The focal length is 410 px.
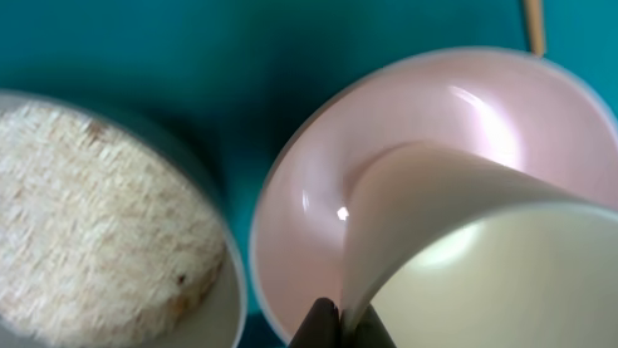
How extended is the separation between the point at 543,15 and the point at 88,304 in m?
0.209

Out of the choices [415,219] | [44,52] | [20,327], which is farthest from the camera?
[20,327]

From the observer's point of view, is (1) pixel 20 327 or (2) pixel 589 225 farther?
(1) pixel 20 327

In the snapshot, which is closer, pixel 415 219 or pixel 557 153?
pixel 415 219

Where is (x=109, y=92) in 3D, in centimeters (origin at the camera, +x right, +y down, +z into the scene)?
(-6.9, -2.8, 14.7)

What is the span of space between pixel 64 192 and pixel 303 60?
10.0 cm

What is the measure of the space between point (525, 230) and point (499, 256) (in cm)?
1.4

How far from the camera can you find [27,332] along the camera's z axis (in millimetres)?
169

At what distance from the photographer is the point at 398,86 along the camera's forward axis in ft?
0.479

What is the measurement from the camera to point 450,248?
153 millimetres

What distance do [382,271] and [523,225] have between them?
0.248 ft

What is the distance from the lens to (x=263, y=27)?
141 millimetres

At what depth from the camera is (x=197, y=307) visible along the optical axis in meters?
0.170

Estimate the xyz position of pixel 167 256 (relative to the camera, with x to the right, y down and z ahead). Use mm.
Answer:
(-56, 33, 169)

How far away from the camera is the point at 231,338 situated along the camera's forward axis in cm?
13.2

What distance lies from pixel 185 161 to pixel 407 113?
0.275 ft

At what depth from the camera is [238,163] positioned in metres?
0.159

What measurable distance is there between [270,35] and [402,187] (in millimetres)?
69

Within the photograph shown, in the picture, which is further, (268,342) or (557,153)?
(268,342)

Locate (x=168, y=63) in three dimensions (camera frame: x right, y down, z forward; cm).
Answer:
(-4.8, -3.8, 14.4)

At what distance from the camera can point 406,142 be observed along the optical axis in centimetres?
15.5

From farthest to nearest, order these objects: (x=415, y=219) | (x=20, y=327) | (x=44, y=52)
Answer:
(x=20, y=327) > (x=44, y=52) > (x=415, y=219)

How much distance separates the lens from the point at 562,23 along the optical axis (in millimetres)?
142
